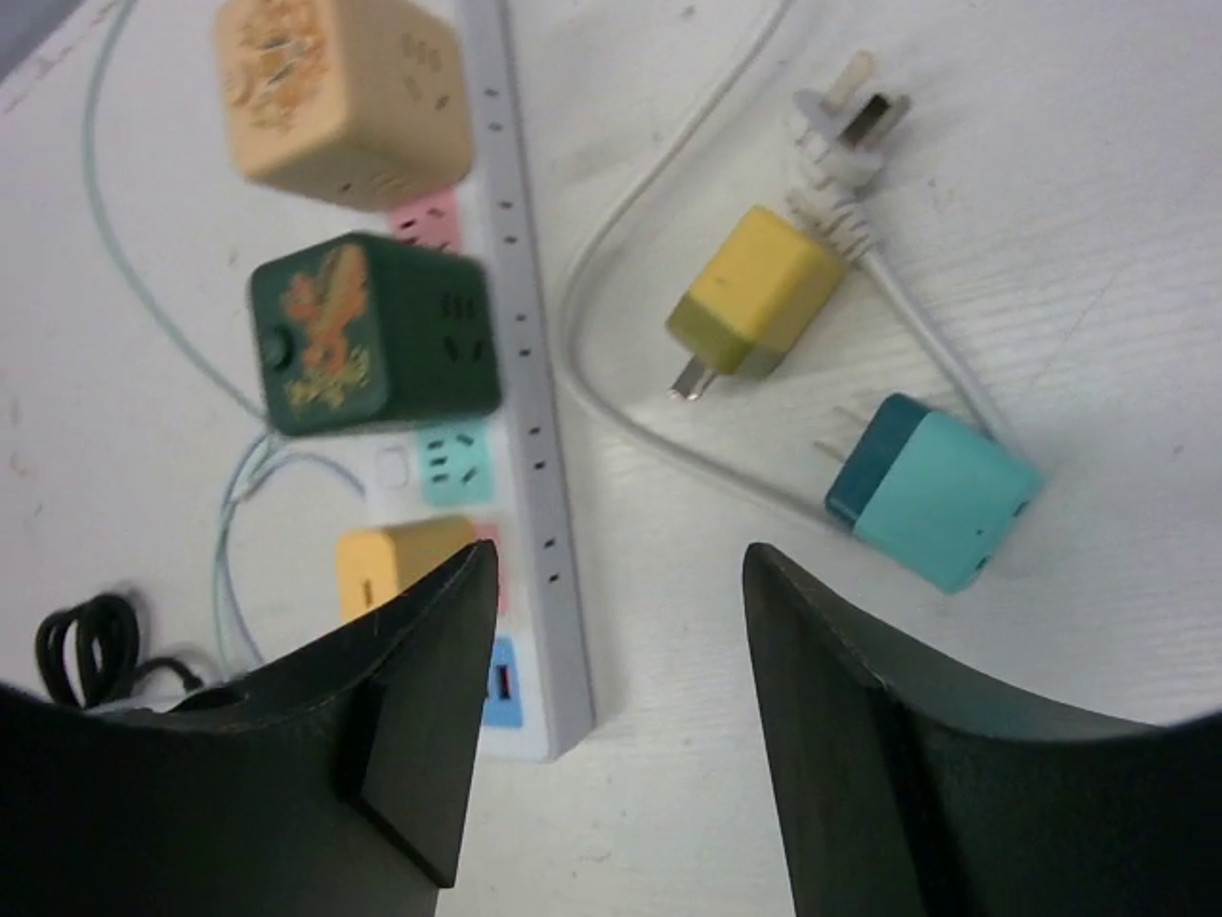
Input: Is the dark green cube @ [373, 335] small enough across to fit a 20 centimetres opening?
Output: Yes.
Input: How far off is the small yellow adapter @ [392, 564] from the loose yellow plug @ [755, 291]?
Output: About 14.0 centimetres.
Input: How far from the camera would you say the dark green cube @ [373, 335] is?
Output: 21.2 centimetres or so.
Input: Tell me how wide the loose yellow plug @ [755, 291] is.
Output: The loose yellow plug @ [755, 291]: about 3.7 centimetres.
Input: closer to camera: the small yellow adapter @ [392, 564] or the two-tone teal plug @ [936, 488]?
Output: The two-tone teal plug is nearer the lens.
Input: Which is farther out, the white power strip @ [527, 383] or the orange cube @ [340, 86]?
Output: The white power strip, it's more distant.
